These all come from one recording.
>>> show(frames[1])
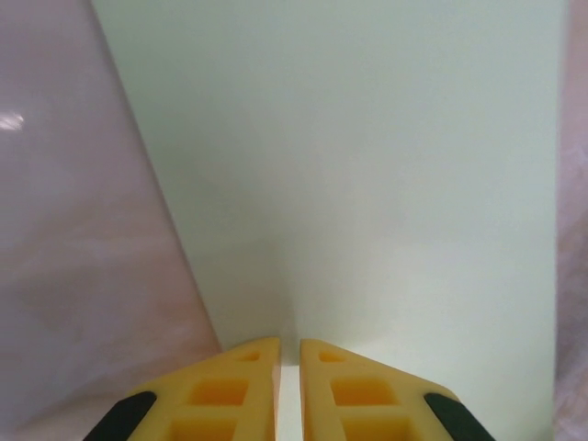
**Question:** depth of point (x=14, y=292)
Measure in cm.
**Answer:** It's about 6.5 cm away.

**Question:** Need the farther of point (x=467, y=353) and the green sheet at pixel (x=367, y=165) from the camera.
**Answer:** point (x=467, y=353)

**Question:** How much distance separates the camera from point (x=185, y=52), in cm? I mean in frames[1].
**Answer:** Estimated at 6.2 cm.

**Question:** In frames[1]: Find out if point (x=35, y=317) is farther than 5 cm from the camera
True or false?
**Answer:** True

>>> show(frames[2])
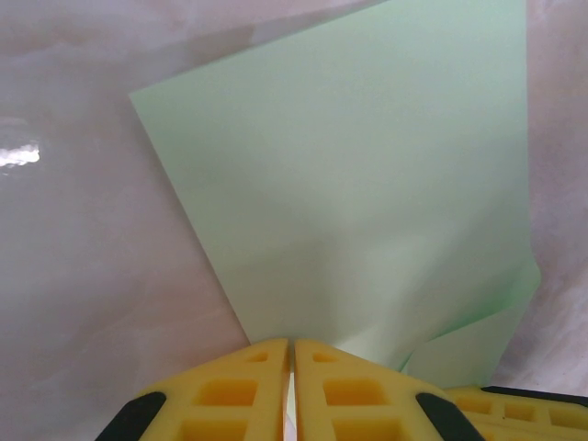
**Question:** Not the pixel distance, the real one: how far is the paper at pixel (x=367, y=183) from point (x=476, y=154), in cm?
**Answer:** That's roughly 3.5 cm.

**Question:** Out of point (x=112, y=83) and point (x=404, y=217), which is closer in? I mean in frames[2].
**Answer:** Point (x=112, y=83), it seems.

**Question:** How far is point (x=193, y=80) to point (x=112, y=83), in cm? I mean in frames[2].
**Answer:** ~1.3 cm

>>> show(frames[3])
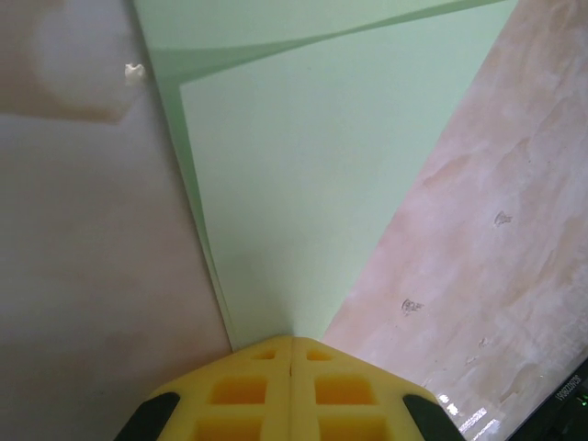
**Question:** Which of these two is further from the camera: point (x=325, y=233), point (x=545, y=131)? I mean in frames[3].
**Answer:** It would be point (x=545, y=131).

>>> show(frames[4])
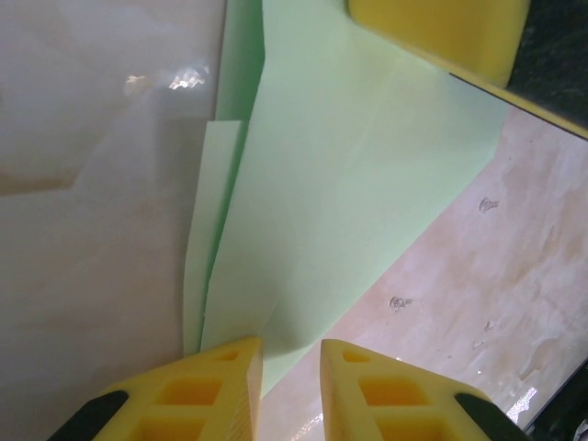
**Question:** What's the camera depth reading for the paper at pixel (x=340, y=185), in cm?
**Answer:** It's roughly 9.2 cm from the lens.

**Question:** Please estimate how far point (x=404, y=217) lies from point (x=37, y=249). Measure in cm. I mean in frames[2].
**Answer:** roughly 8.0 cm

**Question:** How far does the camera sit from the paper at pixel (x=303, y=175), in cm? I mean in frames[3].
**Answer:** The camera is 7.5 cm from the paper at pixel (x=303, y=175).

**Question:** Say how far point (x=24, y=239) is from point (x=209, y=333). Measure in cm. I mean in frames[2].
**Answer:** 4.1 cm

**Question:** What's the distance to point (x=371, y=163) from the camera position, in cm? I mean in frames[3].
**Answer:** Somewhere near 8.6 cm.

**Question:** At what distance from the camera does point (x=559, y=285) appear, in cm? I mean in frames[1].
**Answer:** Close to 14.5 cm.

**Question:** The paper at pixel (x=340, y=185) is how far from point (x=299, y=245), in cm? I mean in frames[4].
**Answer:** Looks like 1.9 cm.

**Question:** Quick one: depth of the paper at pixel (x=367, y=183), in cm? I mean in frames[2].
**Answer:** Somewhere near 8.6 cm.

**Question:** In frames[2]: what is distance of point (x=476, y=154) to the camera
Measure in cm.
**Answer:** Around 9.7 cm.

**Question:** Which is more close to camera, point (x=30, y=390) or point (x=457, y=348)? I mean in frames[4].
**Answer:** Closer: point (x=30, y=390)

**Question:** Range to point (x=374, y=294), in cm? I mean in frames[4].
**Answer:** Close to 11.5 cm.

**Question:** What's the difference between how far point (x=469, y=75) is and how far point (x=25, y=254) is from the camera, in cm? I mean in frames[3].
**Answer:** Approximately 4.3 cm.

